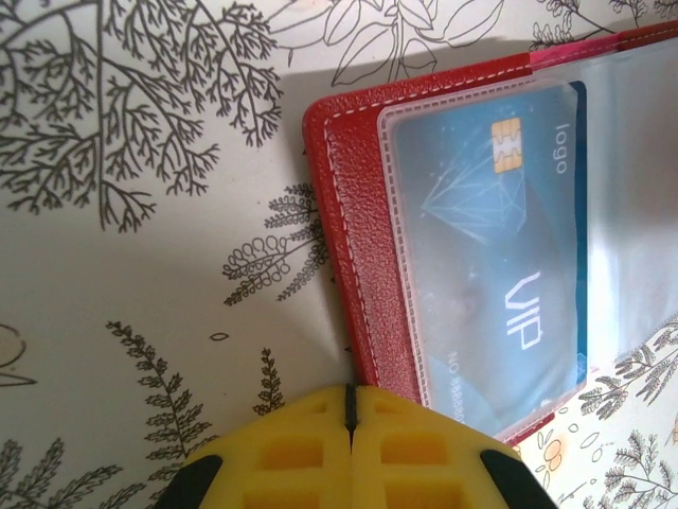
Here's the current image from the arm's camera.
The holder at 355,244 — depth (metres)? 0.081 m
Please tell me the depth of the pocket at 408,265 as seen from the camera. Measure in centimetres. 8.7 cm
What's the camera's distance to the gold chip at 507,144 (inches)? 3.6 in
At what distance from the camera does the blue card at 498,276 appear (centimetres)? 9.9 cm
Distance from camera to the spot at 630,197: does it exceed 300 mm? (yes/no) No
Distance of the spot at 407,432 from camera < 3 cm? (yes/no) No
